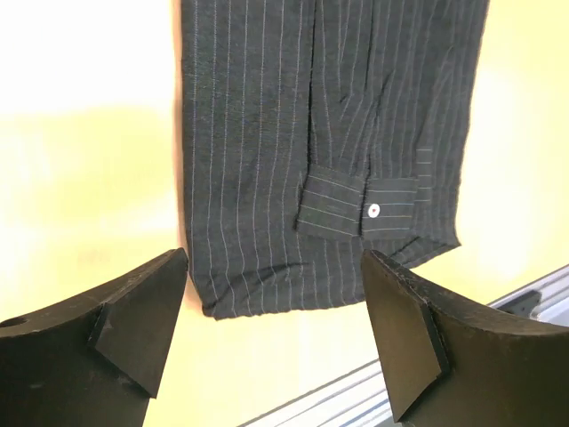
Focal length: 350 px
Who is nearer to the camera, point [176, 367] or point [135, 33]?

Point [135, 33] is nearer.

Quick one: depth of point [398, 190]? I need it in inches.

Approximately 11.6 in.

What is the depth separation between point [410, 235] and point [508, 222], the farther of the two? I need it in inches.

4.0 in, approximately.

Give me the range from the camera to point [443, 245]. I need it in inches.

Maybe 14.4 in.

